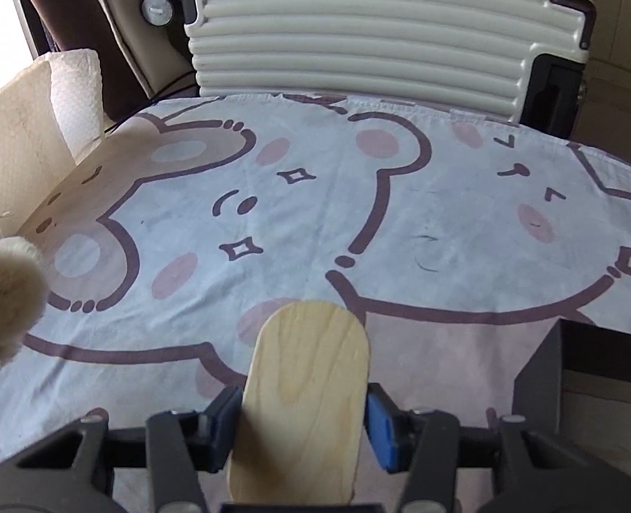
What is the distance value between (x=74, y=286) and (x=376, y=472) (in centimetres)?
28.7

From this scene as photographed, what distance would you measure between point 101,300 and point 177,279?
0.069m

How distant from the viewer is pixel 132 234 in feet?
1.165

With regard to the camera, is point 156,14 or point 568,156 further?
point 156,14

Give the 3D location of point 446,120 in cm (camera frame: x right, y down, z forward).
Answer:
(14.5, -15.3, 43.2)

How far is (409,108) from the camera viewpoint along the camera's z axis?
17.50 inches

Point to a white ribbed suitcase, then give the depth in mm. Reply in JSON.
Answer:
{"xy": [364, 37], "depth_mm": 424}

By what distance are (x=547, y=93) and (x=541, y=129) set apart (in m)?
0.051

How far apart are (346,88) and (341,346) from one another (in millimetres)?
419

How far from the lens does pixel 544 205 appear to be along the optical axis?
34.6 cm

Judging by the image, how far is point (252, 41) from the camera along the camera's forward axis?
1.514ft

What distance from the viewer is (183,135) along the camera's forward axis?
469mm

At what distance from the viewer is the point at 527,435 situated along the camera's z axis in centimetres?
7.6

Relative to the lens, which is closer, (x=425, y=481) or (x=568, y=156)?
(x=425, y=481)

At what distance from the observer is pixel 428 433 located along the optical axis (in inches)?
3.10

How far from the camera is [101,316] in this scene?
0.963 feet

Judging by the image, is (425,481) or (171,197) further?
(171,197)

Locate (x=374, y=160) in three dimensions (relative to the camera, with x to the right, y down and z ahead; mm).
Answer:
(58, -95, 401)
